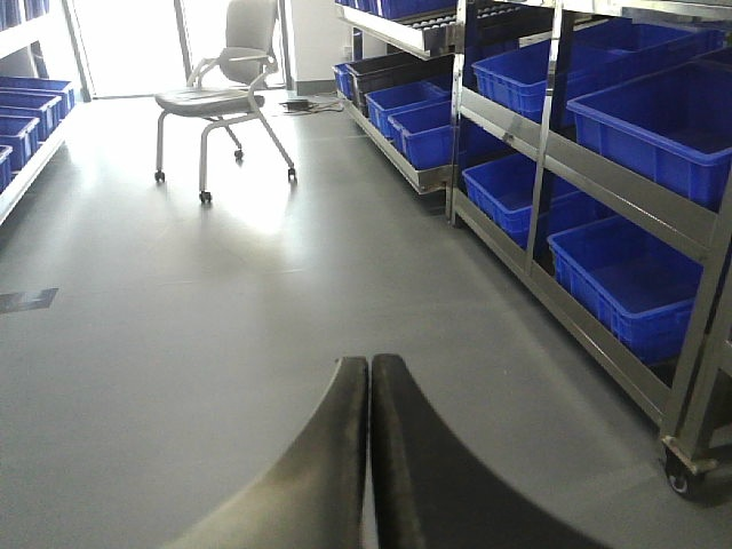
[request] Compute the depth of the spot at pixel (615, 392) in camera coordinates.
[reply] 1.45m
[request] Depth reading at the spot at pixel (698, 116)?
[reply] 1.44m
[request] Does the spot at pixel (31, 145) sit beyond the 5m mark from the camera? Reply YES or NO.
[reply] NO
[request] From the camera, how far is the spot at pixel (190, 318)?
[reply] 1.83m
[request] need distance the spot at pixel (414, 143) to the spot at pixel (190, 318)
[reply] 1.13m
